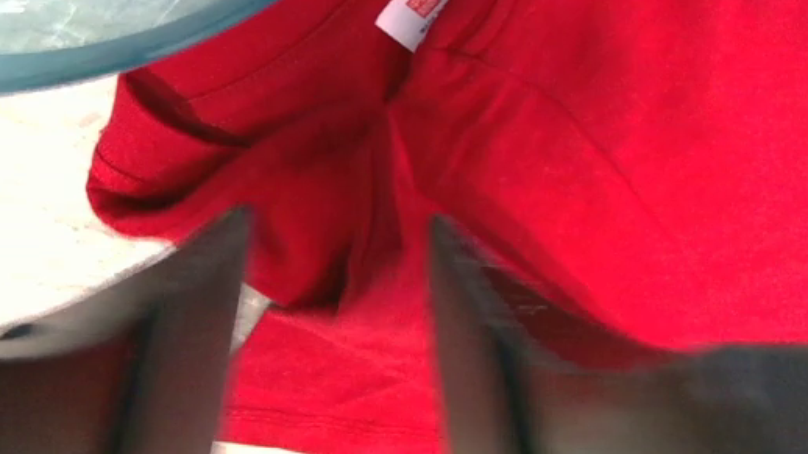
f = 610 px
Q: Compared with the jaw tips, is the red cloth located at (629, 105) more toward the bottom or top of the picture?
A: The red cloth located at (629, 105) is closer to the top edge than the jaw tips.
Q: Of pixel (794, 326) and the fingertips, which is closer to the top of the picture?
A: The fingertips are closer to the top edge than pixel (794, 326).
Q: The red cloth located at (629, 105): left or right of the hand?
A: Right!
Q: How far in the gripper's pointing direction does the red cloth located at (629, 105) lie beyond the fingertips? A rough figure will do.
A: Around 2 in forward.
